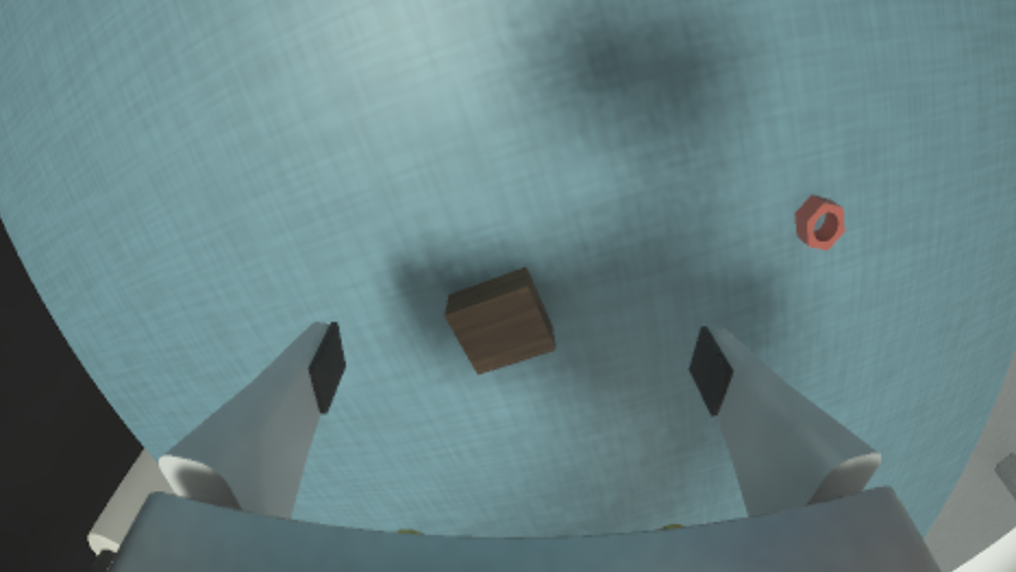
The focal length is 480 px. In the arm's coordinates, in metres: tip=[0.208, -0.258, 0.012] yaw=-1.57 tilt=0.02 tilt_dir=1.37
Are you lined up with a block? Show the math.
Block: at (501, 320)
Going straight down, the gripper lands at: (518, 264)
Offset right in the image ≈ -0.005 m
Offset up in the image ≈ -0.013 m
Image right, in the arm's axes = (cos(yaw), sin(yaw)) = (cos(-1.57), sin(-1.57)) = (0.001, -1.000)
Image up, in the arm's axes = (-sin(yaw), cos(yaw)) = (1.000, 0.001)
Move = offset right × image right + offset up × image up = -0.005 × (0.001, -1.000) + (-0.013) × (1.000, 0.001) = (-0.013, 0.005) m
Goal = tip + move = (0.208, -0.258) + (-0.013, 0.005) = (0.195, -0.253) m
Distance to move = √((-0.013)² + 0.005²) = 0.014 m
Lined up (within 0.02 m)? 0.014 < 0.02, so yes
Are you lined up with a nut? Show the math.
Nut: at (827, 227)
Going straight down, the gripper lands at: (518, 264)
Offset right in the image ≈ 0.108 m
Offset up in the image ≈ 0.019 m
Image right, in the arm's axes = (cos(yaw), sin(yaw)) = (cos(-1.57), sin(-1.57)) = (0.001, -1.000)
Image up, in the arm's axes = (-sin(yaw), cos(yaw)) = (1.000, 0.001)
Move = offset right × image right + offset up × image up = 0.108 × (0.001, -1.000) + 0.019 × (1.000, 0.001) = (0.019, -0.108) m
Goal = tip + move = (0.208, -0.258) + (0.019, -0.108) = (0.227, -0.366) m
Distance to move = √(0.019² + (-0.108)²) = 0.110 m
Lined up (within 0.02 m)? 0.110 ≥ 0.02, so no
